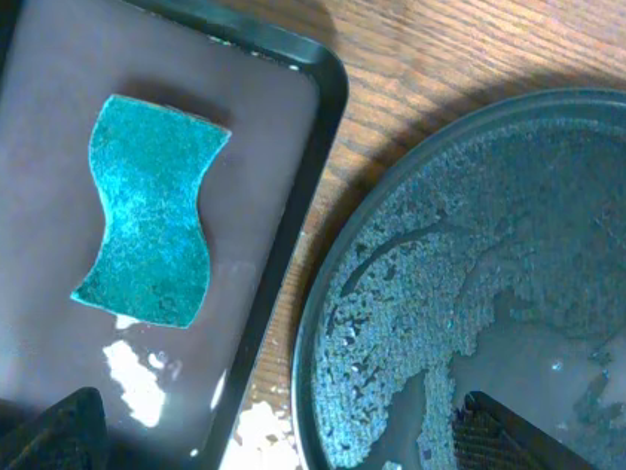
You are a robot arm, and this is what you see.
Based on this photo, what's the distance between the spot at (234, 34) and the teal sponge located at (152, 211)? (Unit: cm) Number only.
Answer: 10.9
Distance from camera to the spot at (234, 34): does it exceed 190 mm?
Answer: Yes
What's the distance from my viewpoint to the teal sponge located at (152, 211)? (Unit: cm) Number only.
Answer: 25.2
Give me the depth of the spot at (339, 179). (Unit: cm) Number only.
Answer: 30.2
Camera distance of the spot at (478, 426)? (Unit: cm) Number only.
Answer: 8.4
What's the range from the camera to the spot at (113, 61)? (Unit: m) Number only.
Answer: 0.265
